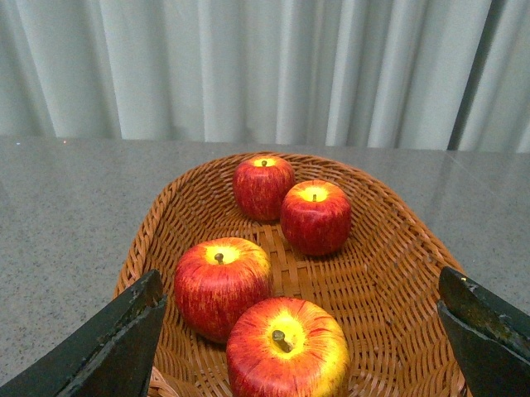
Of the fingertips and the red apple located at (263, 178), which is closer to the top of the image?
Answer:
The red apple located at (263, 178).
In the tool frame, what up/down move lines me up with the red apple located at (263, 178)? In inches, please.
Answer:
down 3.2
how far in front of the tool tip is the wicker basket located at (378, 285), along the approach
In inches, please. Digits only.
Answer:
5.5
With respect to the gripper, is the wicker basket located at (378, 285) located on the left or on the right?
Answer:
right
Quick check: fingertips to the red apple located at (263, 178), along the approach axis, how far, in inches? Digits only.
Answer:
9.2
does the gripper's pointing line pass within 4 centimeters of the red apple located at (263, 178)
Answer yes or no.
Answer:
No.
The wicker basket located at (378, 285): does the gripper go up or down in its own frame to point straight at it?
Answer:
down
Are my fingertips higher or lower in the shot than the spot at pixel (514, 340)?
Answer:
Higher.
